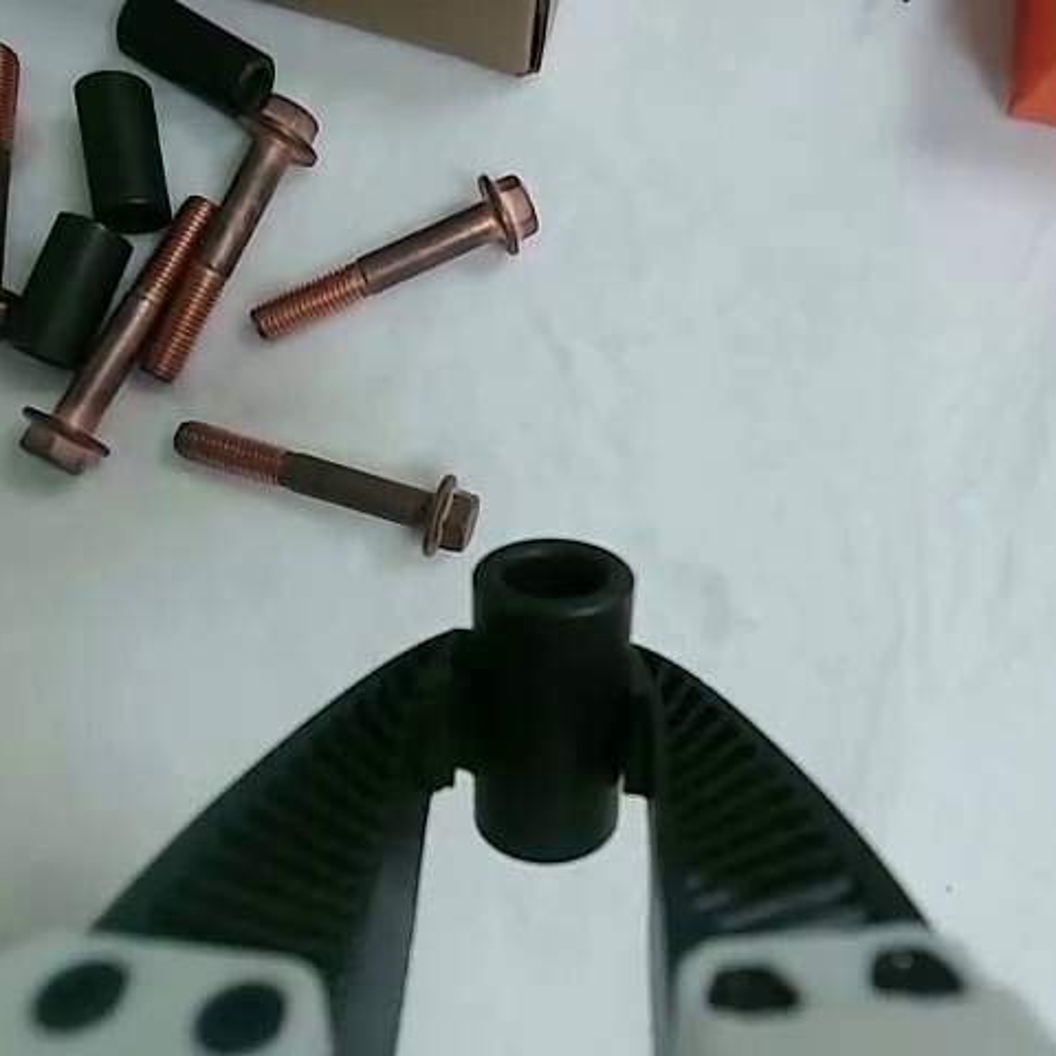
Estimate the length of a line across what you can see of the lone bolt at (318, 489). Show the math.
Real span ≈ 6.6 cm
Endpoints: (206, 465), (475, 523)
Apparent span = √((475 − 206)² + (523 − 465)²) = 275 px
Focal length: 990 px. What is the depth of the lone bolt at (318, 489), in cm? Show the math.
Distance = focal length × real span ÷ apparent span = 990 × 6.6 ÷ 275 = 23.8 cm
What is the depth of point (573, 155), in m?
0.261
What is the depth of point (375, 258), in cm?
24.2
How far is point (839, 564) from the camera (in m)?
0.256
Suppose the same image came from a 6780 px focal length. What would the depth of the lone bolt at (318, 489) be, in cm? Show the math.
Distance = focal length × real span ÷ apparent span = 6780 × 6.6 ÷ 275 = 162.7 cm
